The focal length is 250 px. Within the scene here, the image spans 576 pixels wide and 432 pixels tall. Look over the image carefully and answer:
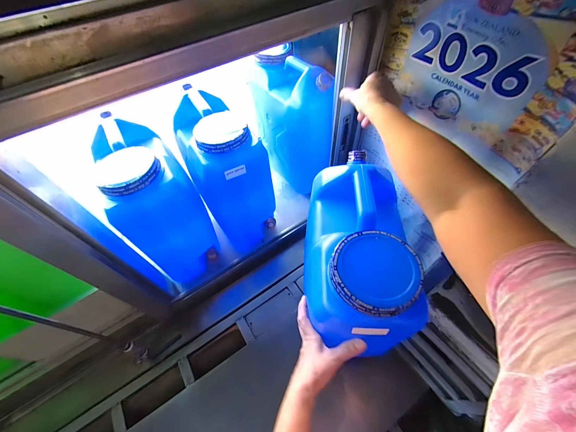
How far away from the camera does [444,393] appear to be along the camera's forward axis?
0.569 metres

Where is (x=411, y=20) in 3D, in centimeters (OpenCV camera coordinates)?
(21.0, -33.2, 42.9)

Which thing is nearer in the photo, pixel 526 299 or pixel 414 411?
pixel 526 299

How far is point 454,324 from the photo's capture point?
1.472 ft

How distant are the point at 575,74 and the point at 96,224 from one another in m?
0.812

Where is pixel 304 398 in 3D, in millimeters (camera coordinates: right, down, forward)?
(23, 261, 360)

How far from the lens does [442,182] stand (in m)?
0.284

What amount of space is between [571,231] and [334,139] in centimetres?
45.6

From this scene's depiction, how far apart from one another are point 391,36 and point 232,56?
0.317 metres

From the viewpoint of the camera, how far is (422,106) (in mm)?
486

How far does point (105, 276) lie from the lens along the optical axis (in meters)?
0.505

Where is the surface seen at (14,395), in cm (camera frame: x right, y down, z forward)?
(-71.3, 46.9, 65.7)

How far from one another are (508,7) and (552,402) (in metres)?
0.417

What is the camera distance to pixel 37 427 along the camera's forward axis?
2.120ft

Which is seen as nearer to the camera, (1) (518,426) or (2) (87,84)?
(1) (518,426)

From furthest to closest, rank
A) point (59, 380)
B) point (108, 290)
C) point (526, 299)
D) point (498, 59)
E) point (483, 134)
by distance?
point (59, 380), point (108, 290), point (483, 134), point (498, 59), point (526, 299)

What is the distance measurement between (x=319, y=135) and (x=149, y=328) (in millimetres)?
750

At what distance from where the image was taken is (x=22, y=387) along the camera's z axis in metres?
0.660

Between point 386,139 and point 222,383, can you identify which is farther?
point 222,383

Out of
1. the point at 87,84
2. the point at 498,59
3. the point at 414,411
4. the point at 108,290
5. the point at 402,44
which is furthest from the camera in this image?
the point at 414,411

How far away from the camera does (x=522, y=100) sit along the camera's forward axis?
0.354m

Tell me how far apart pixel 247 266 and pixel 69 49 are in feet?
2.142

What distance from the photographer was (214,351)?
0.781m
